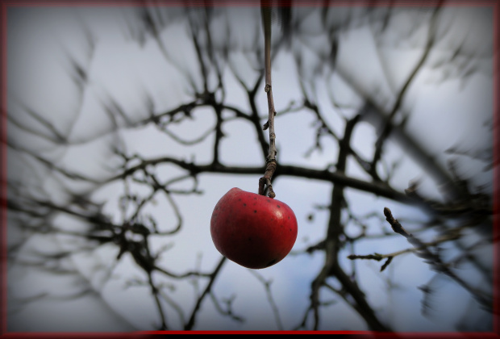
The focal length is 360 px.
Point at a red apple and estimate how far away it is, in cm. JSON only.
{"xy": [252, 228], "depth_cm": 27.1}
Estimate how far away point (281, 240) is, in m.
0.281
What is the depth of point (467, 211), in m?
0.355
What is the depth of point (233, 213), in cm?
27.7
